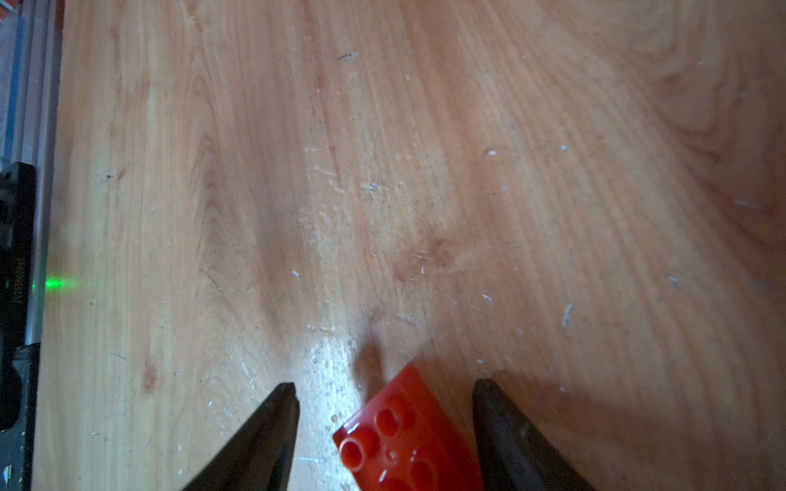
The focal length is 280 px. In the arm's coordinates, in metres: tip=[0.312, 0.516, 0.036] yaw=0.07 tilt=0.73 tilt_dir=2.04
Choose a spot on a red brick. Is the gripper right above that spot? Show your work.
Red brick: pixel (403, 438)
Where the gripper would land: (386, 395)
Offset right in the picture ≈ 0.007 m
Offset up in the picture ≈ -0.010 m
Picture right, in the arm's axes = (cos(yaw), sin(yaw)) = (cos(0.07), sin(0.07)) = (0.998, 0.070)
Picture up, in the arm's axes = (-sin(yaw), cos(yaw)) = (-0.070, 0.998)
Move = offset right × picture right + offset up × picture up = 0.007 × (0.998, 0.070) + (-0.010) × (-0.070, 0.998) = (0.008, -0.009) m
Goal = tip + move = (0.312, 0.516) + (0.008, -0.009) = (0.320, 0.507) m
Distance to move = √(0.008² + (-0.009)²) = 0.012 m
Lined up (within 0.02 m)? 0.012 < 0.02, so yes
